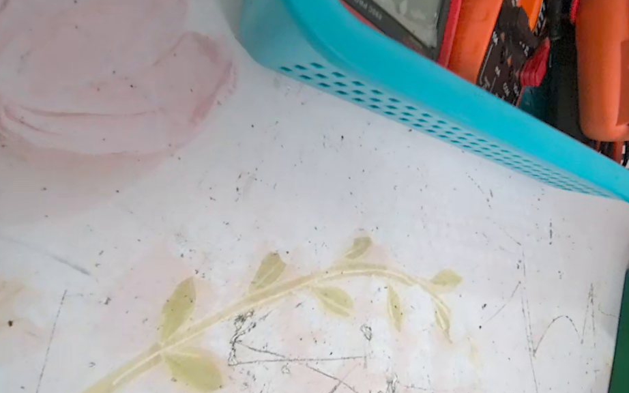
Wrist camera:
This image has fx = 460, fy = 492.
What's the distance from my viewpoint to pixel (582, 120) in mm?
Answer:
286 mm
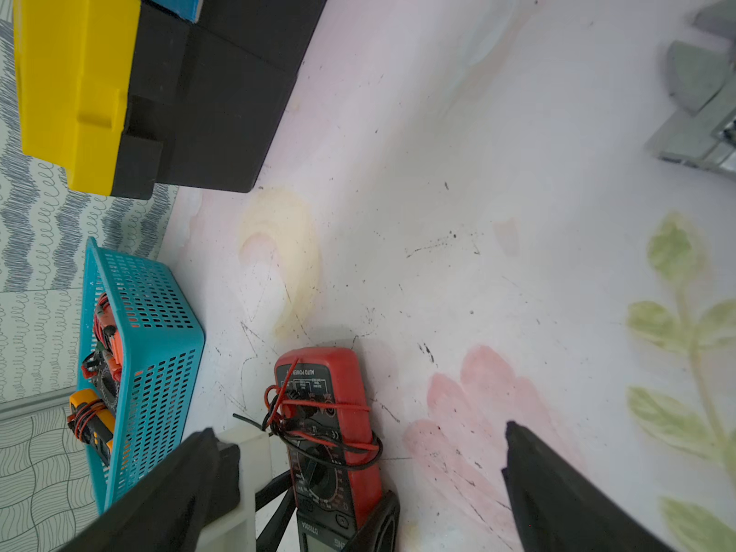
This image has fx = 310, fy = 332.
What's the distance from my viewpoint to pixel (281, 200) in mm?
Answer:
314 mm
